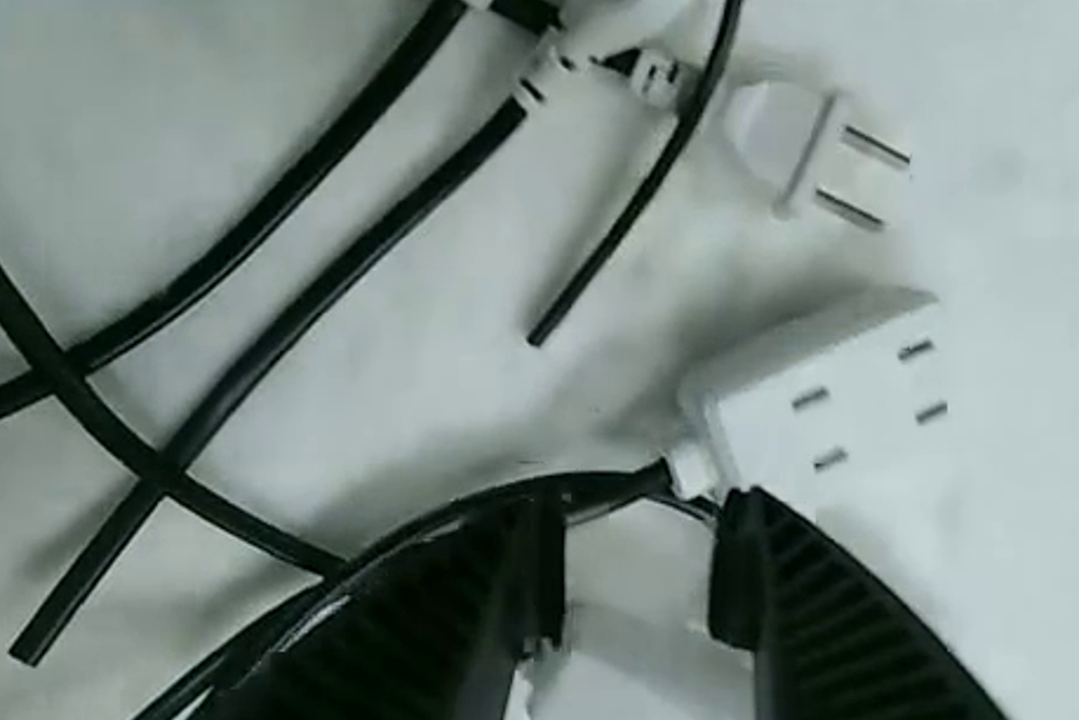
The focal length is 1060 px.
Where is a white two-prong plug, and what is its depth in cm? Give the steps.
Position in the image: (793, 135)
Edges: (806, 209), (823, 92)
Apparent size = √((823 - 806)² + (209 - 92)²) = 118 px
Real size ≈ 2.1 cm
Depth = focal length × real size / apparent size = 1060 × 2.1 / 118 = 18.9 cm
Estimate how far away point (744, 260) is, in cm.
20.6
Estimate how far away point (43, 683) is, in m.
0.192
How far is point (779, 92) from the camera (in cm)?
19.4
